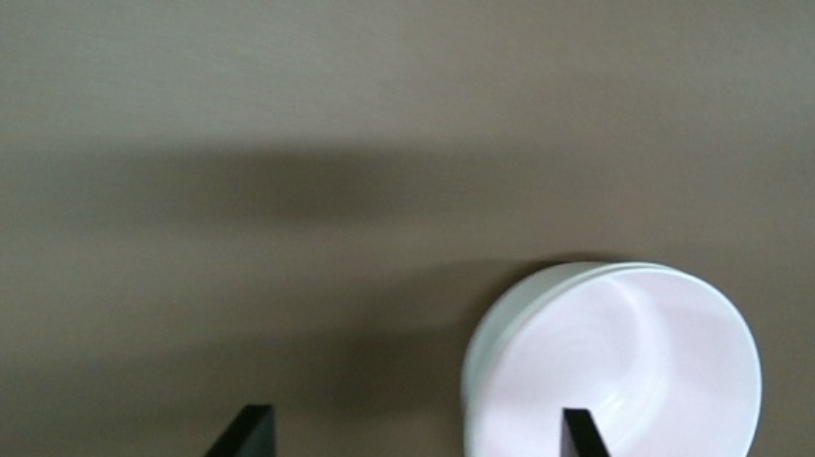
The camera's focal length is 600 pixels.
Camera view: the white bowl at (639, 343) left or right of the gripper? I'm going with right.
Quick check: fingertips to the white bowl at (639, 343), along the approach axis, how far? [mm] About 96 mm.
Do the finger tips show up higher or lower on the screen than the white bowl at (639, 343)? In the image, the finger tips appear lower than the white bowl at (639, 343).
